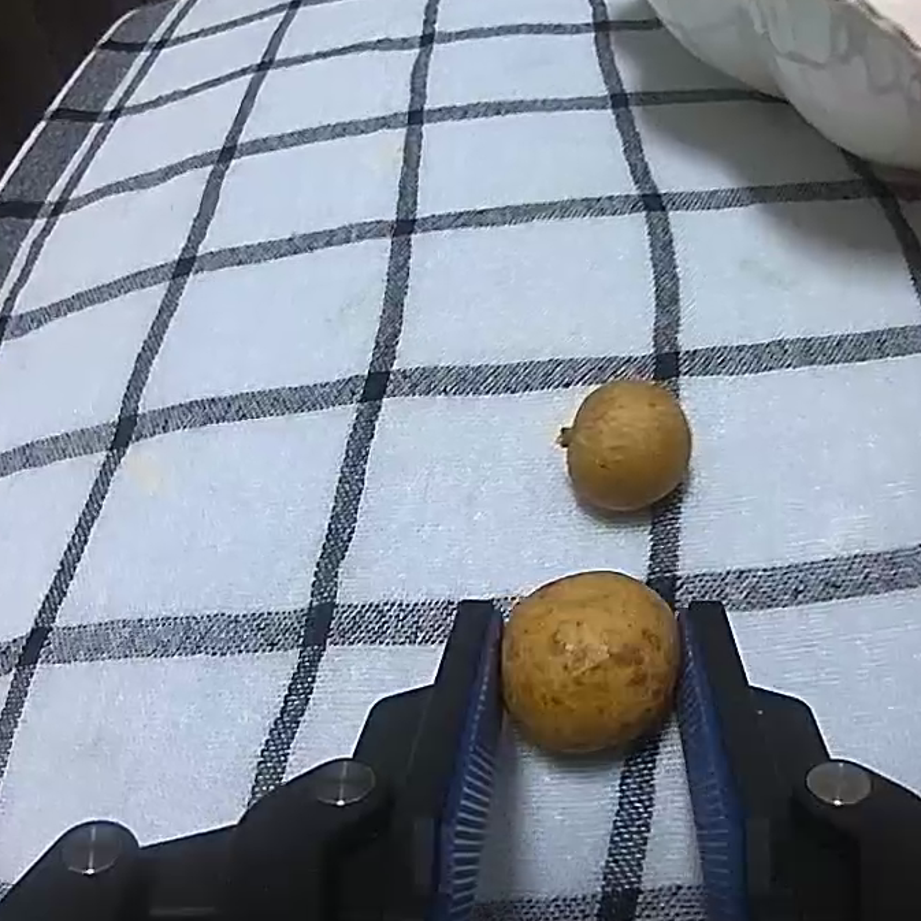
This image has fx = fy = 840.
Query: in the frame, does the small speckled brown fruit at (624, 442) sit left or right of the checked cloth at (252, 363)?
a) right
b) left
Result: a) right
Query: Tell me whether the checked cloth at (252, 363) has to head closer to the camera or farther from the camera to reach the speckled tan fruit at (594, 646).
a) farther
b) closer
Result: b) closer
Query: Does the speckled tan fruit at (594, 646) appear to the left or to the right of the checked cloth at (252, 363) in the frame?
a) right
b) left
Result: a) right
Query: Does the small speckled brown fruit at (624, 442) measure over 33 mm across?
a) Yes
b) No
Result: b) No
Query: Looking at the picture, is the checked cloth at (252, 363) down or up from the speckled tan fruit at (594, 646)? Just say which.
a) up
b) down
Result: a) up
